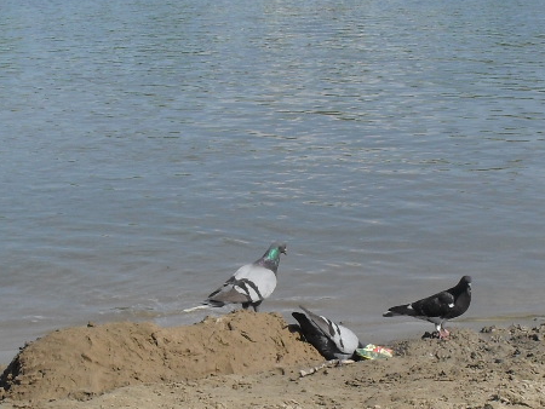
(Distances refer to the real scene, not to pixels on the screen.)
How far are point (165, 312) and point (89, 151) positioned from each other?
5685mm

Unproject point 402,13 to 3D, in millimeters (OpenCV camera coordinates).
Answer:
(3121, -4539, 25718)

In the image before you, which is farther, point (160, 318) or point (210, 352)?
point (160, 318)

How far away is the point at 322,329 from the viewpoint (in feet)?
23.2

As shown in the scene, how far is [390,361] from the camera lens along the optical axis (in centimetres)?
673

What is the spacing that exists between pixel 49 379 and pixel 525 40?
16530 mm

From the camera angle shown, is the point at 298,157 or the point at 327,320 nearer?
the point at 327,320

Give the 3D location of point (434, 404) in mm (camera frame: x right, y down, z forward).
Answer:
(846, 1050, 5498)

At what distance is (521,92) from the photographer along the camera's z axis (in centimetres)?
1623

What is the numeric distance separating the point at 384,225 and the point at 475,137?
3.77m

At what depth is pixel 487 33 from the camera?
22165mm

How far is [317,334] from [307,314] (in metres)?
0.16

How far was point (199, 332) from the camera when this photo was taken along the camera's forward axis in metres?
7.18

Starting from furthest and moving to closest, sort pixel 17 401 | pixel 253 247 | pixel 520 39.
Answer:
pixel 520 39, pixel 253 247, pixel 17 401

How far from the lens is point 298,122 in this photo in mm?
15033

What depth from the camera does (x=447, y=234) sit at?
10154mm

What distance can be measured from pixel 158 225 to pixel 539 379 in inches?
223

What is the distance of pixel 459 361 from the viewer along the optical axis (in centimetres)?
661

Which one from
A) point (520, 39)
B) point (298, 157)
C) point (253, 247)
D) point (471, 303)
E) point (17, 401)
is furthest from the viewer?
point (520, 39)

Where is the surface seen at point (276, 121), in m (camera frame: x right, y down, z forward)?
(0.07, -1.16, 15.19)

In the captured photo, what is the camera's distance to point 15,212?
1153 centimetres

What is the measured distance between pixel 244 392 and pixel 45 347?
4.58 feet

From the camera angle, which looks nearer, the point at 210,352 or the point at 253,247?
the point at 210,352
